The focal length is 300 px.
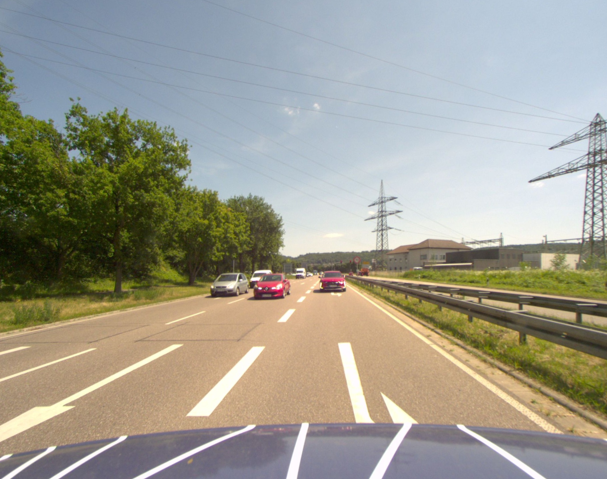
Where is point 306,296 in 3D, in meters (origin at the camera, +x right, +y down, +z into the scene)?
(0.15, 3.64, 18.99)

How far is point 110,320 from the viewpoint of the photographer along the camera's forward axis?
441 inches

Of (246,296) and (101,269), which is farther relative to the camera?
(101,269)

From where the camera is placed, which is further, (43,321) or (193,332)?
(43,321)

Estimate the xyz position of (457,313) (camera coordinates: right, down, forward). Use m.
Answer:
(3.59, 1.73, 6.92)

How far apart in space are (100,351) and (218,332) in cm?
274

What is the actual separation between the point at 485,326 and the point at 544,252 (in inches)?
3687

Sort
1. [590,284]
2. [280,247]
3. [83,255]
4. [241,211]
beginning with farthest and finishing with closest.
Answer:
[280,247], [241,211], [83,255], [590,284]

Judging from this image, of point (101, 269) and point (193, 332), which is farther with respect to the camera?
point (101, 269)

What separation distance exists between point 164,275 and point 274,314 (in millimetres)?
34210

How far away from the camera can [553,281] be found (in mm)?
24595

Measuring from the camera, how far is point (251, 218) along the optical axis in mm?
45196

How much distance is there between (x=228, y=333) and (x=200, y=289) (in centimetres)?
1873

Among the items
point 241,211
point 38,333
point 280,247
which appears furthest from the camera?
point 280,247

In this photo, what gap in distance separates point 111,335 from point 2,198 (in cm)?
1177

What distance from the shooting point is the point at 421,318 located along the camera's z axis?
29.1 feet

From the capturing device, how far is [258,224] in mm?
46727

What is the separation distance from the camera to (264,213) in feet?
154

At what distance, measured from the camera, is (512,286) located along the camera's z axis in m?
27.0

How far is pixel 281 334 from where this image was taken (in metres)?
7.86

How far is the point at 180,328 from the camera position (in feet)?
29.9

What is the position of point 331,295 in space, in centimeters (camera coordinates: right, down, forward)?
(179, 362, 1919)

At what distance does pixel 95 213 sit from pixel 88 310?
6.06 meters
